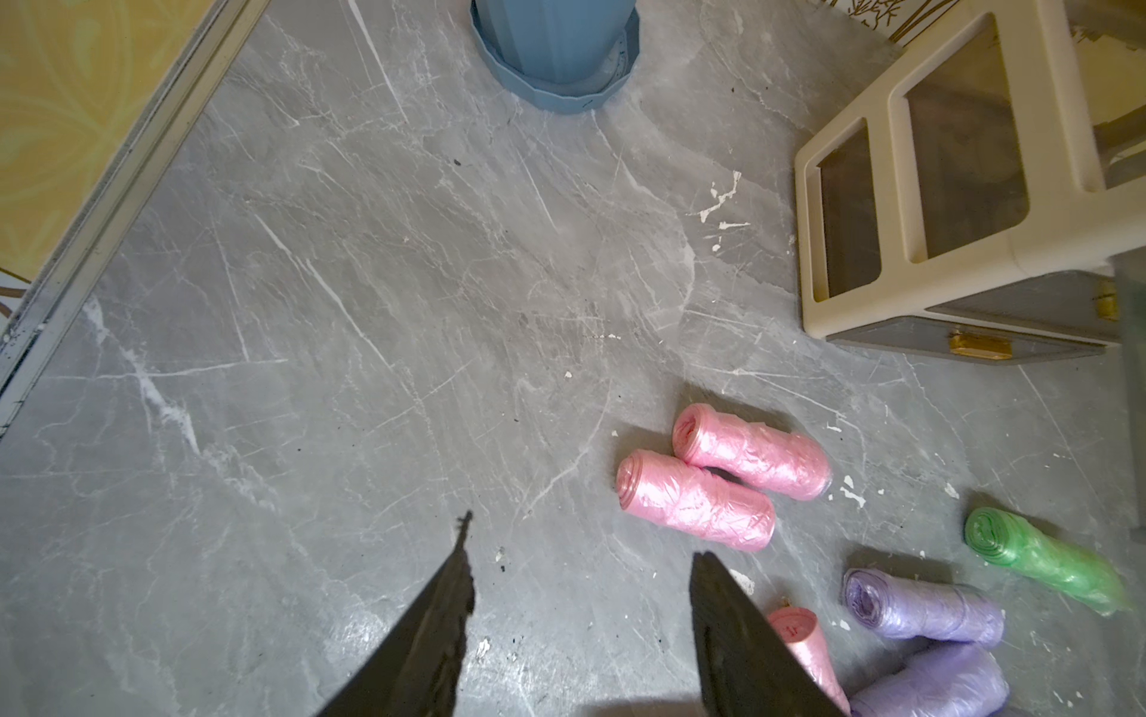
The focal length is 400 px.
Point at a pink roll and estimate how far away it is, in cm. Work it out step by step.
Location: (666, 491)
Opposite edges: (618, 472), (772, 532)
Span in the image = √((772 - 618)² + (532 - 472)²) = 165 px
Actual span ≈ 10.3 cm
Depth = focal length · actual span / span in the image = 400 · 10.3 / 165 = 25.0 cm
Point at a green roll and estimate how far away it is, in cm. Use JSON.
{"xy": [1000, 533], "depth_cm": 30.1}
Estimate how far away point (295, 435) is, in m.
0.24
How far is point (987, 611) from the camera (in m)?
0.28
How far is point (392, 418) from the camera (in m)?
0.25
